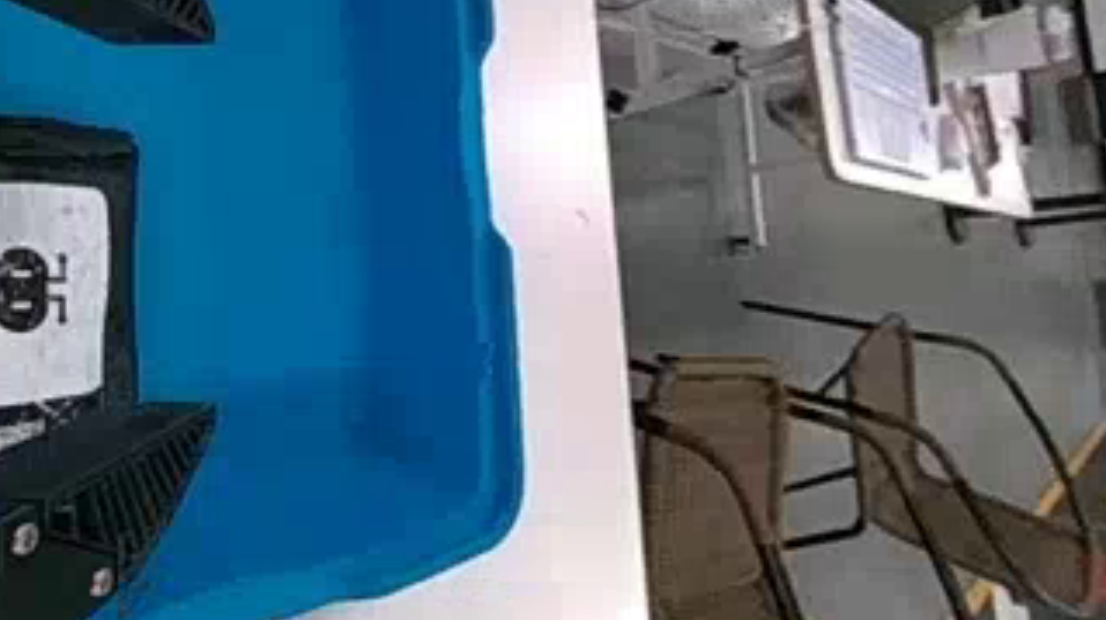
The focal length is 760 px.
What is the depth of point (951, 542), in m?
1.477
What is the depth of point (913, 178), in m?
1.138
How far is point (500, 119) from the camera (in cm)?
43.7
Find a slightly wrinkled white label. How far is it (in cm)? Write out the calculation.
Pixel: (8, 244)
Endpoints: (6, 185), (6, 403)
Size in the image = 403 - 185 = 218 px
Real size ≈ 6.3 cm
Depth = focal length · real size / size in the image = 760 · 6.3 / 218 = 22.0 cm
